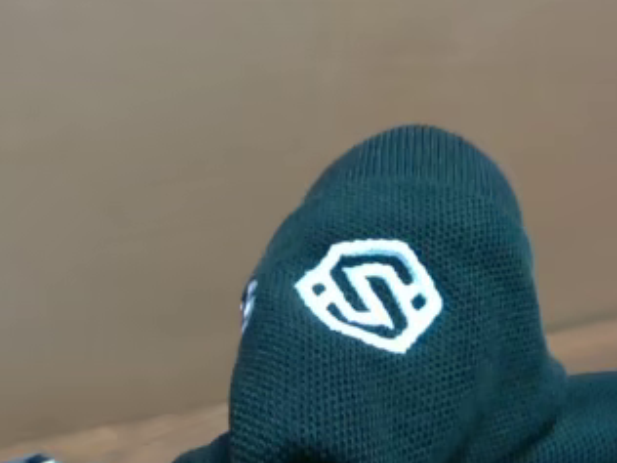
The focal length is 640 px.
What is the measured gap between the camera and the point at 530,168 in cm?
80.2

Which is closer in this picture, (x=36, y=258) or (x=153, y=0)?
(x=153, y=0)

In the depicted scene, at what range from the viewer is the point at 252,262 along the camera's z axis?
29.14 inches

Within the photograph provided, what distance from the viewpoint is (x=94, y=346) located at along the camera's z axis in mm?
737

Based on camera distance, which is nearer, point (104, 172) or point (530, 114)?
point (104, 172)

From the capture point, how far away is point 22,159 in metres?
0.589

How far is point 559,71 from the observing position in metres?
0.737

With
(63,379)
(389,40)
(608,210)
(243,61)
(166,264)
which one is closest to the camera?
(243,61)

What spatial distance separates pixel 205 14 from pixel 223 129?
11.4cm

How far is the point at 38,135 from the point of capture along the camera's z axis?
1.911ft

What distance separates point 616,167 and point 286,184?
43.8 cm

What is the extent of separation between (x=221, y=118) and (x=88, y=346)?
323 mm

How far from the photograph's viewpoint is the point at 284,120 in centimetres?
65.5

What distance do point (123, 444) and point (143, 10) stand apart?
1.743 feet

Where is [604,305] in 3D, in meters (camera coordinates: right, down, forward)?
(0.440, 0.113, 0.991)

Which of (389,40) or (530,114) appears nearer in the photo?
(389,40)

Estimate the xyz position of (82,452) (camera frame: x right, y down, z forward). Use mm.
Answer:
(-291, 284, 777)

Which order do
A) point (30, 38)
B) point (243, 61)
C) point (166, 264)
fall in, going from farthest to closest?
point (166, 264) → point (243, 61) → point (30, 38)

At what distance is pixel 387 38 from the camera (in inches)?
25.45

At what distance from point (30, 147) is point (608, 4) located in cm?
61.2

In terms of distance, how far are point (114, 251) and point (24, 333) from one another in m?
0.151

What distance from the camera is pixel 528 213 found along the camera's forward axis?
84.1 cm

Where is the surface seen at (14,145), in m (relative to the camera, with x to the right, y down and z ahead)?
(-0.279, -0.082, 0.580)
